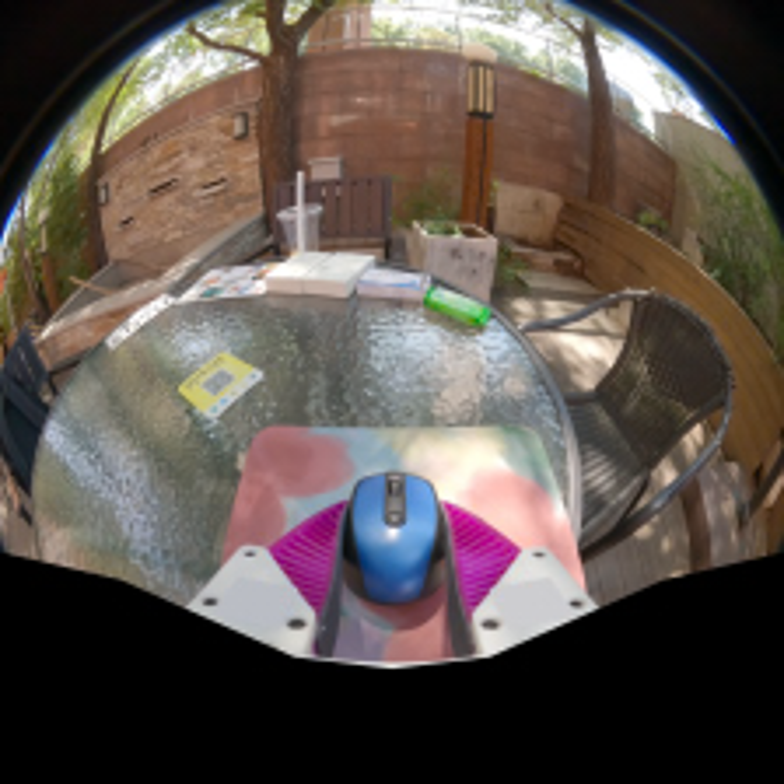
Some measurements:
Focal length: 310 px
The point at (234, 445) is 0.0 in above the table.
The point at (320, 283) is 0.7 in above the table.
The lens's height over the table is 8.2 in.
